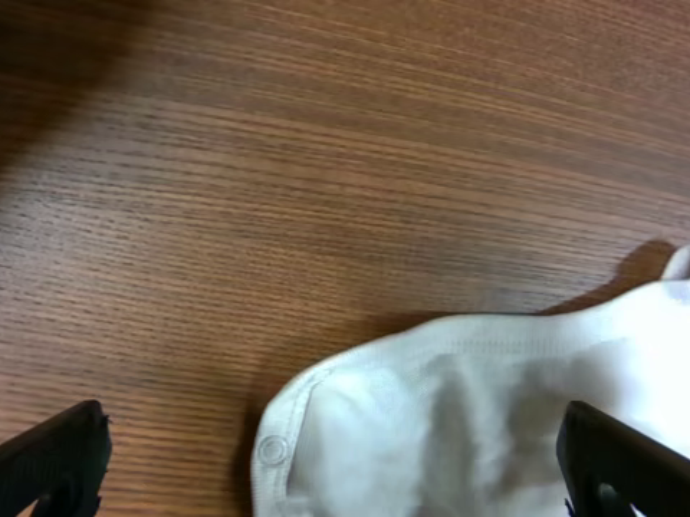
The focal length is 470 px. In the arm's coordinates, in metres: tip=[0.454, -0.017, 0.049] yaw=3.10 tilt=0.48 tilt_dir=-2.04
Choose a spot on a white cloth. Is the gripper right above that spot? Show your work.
White cloth: at (408, 431)
Where the gripper would land: (295, 356)
Error right in the image ≈ 0.040 m
Error up in the image ≈ -0.028 m
Image right, in the arm's axes = (cos(yaw), sin(yaw)) = (cos(3.10), sin(3.10)) = (-0.999, 0.042)
Image up, in the arm's axes = (-sin(yaw), cos(yaw)) = (-0.042, -0.999)
Move = error right × image right + error up × image up = 0.040 × (-0.999, 0.042) + (-0.028) × (-0.042, -0.999) = (-0.039, 0.030) m
Goal = tip + move = (0.454, -0.017) + (-0.039, 0.030) = (0.415, 0.013) m
Distance to move = √((-0.039)² + 0.030²) = 0.049 m
Lined up (within 0.02 m)? 0.049 ≥ 0.02, so no
